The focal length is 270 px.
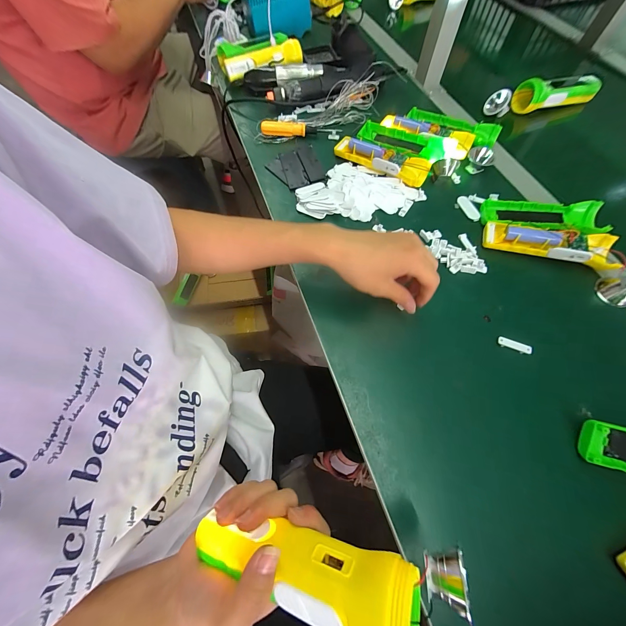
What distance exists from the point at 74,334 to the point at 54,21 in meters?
0.840

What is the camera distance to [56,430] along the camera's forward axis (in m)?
0.168

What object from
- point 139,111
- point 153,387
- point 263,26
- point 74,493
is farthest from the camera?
point 139,111

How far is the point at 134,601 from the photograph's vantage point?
0.212 metres

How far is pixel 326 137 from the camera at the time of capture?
1.685 feet

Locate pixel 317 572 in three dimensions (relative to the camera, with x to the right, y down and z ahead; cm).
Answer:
(0.3, 16.3, 16.9)

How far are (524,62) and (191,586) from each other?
58.78 inches

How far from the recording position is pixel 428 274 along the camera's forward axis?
0.286 m

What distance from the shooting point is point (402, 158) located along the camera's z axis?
1.457ft

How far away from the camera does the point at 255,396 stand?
39.7 centimetres

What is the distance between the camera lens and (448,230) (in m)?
0.419

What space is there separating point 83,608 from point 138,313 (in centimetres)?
24.3

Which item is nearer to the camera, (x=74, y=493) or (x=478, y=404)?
(x=74, y=493)

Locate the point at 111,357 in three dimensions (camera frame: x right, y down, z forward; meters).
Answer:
(-0.149, 0.033, 0.197)

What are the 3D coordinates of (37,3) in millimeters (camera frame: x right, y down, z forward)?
(-559, -626, 543)

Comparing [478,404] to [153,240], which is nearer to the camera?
[153,240]

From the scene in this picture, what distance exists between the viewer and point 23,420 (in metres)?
0.150

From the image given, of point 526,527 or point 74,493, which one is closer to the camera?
point 74,493

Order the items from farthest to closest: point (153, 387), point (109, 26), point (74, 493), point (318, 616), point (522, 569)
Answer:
point (109, 26) → point (522, 569) → point (153, 387) → point (74, 493) → point (318, 616)

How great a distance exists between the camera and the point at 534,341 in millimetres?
345

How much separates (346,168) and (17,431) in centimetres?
50.4

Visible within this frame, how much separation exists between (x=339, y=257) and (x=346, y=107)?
45.3 centimetres

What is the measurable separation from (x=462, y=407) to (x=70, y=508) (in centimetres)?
40.3
